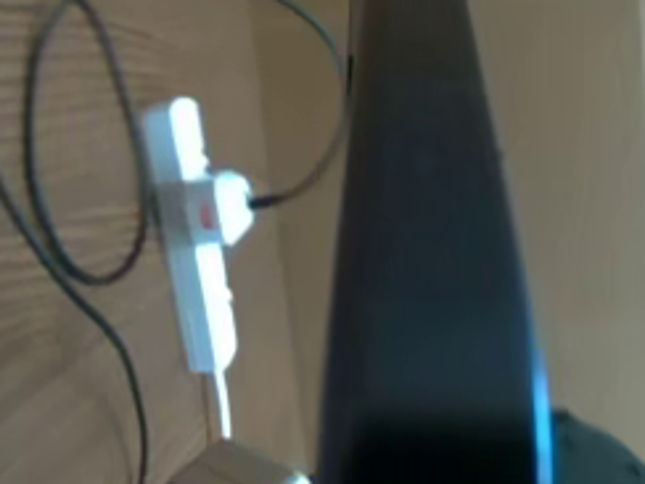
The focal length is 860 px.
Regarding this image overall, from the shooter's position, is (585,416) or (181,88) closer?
(181,88)

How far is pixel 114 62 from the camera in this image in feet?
1.913

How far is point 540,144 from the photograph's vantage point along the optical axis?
0.935 meters

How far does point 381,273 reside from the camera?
2.50 inches

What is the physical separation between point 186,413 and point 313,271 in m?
0.377

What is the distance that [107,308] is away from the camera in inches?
20.85

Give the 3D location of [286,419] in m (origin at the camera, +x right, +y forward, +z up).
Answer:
(-0.038, 0.936, -0.192)

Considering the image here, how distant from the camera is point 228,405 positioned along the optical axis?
2.432ft

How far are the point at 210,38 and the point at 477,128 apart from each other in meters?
0.760

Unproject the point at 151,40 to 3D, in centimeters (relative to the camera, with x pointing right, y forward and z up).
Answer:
(-12.9, 65.6, 15.2)

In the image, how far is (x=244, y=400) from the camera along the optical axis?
0.788 meters

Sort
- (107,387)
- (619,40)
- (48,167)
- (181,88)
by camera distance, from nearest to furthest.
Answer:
(48,167) < (107,387) < (181,88) < (619,40)

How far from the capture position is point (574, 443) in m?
0.289

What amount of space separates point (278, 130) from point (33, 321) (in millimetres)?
578

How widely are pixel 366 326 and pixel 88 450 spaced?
463 mm

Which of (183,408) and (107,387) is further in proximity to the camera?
(183,408)

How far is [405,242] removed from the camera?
0.066 meters

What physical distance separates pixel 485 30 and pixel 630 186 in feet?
0.764

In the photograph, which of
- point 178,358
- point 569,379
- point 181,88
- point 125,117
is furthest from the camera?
point 569,379

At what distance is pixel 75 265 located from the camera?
0.489m

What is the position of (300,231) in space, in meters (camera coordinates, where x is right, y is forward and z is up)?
(-0.025, 0.993, 0.012)

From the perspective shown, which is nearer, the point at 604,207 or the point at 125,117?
the point at 125,117

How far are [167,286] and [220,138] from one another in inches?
8.44
